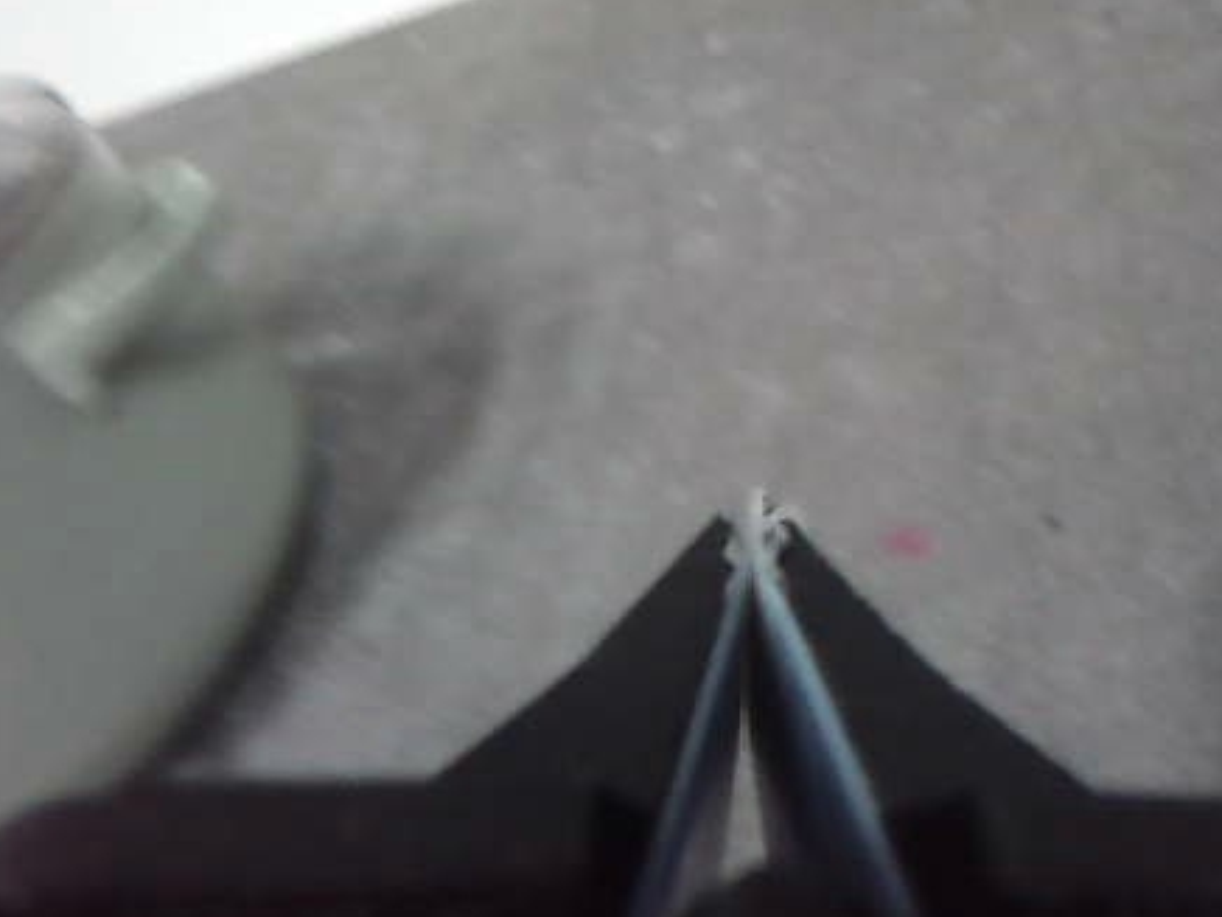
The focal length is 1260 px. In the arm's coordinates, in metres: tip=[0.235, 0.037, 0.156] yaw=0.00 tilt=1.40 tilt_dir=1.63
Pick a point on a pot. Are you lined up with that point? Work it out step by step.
Pot: at (40, 475)
Where the gripper would land if lowered straight down: below the image
Error right in the image ≈ -0.199 m
Error up in the image ≈ 0.138 m
Image right, in the arm's axes = (cos(yaw), sin(yaw)) = (cos(0.00), sin(0.00)) = (1.000, 0.000)
Image up, in the arm's axes = (-sin(yaw), cos(yaw)) = (0.000, 1.000)
Move = error right × image right + error up × image up = -0.199 × (1.000, 0.000) + 0.138 × (0.000, 1.000) = (-0.199, 0.138) m
New position = tip + move = (0.235, 0.037) + (-0.199, 0.138) = (0.036, 0.175) m
Distance to move = √((-0.199)² + 0.138²) = 0.242 m
Lined up (within 0.02 m)? 0.242 ≥ 0.02, so no
